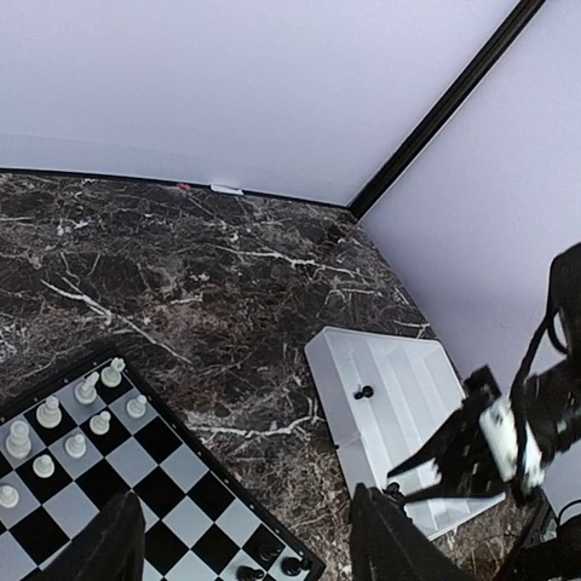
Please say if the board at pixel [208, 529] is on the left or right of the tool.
left
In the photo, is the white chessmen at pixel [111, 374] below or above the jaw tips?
Above
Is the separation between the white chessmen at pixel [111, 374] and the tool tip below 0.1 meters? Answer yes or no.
No
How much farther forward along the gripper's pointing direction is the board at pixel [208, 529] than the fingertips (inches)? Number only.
5.0
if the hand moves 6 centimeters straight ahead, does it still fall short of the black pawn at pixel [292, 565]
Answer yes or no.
Yes
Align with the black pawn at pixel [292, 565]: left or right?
right
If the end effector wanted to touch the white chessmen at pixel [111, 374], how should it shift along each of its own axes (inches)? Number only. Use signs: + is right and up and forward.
-4.2, -4.2, 8.2
